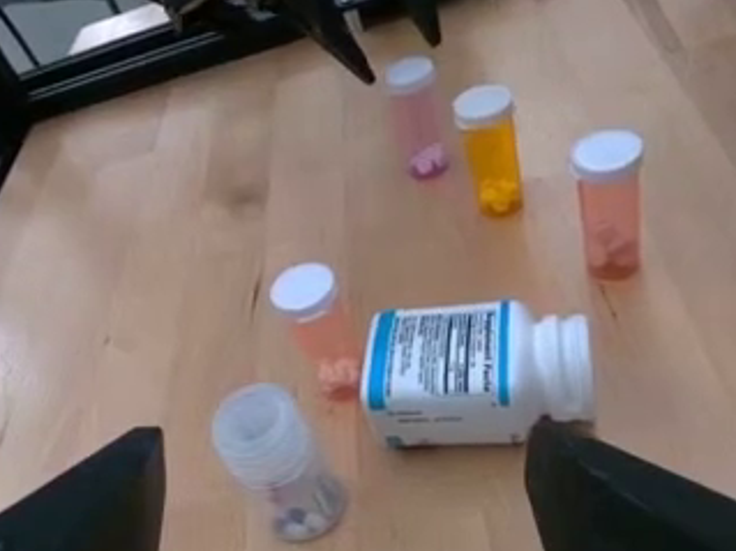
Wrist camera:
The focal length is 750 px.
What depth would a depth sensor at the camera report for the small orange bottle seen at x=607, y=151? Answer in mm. About 292mm.
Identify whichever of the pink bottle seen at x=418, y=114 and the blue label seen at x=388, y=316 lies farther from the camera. The pink bottle.
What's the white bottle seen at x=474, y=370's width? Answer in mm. About 53mm.
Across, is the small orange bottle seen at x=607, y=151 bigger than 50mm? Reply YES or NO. NO.
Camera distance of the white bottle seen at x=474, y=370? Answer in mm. About 270mm.
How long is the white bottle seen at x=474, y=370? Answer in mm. About 81mm.
